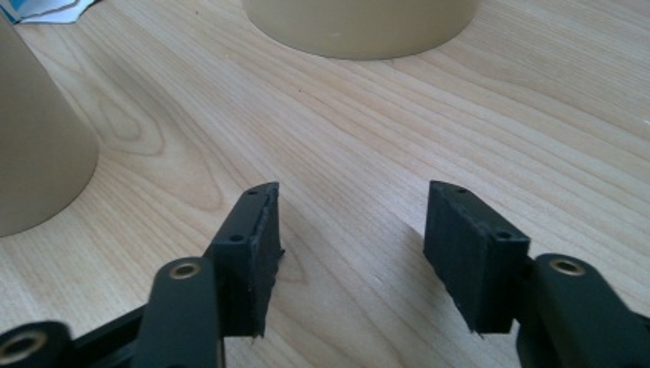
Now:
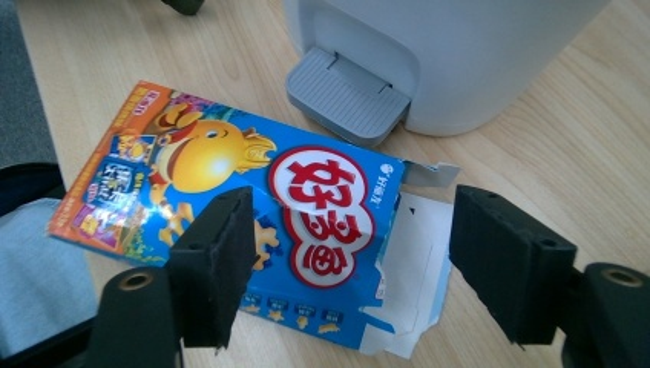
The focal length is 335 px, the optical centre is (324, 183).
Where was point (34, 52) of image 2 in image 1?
out of view
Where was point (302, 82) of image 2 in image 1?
out of view
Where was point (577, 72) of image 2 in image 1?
out of view
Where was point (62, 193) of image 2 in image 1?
out of view
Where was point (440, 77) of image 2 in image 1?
out of view
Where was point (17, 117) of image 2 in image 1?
out of view
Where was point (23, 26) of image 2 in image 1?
out of view
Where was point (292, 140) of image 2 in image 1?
out of view
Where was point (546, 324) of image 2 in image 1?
on the gripper
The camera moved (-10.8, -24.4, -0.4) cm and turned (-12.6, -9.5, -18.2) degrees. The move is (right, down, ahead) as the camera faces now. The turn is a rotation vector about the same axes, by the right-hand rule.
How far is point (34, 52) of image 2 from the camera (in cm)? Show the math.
Same point in image 1: out of view, so can't triangulate
Depth ≈ 24.2 cm
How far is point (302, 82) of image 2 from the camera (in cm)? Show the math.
Same point in image 1: out of view, so can't triangulate
Depth ≈ 19.1 cm
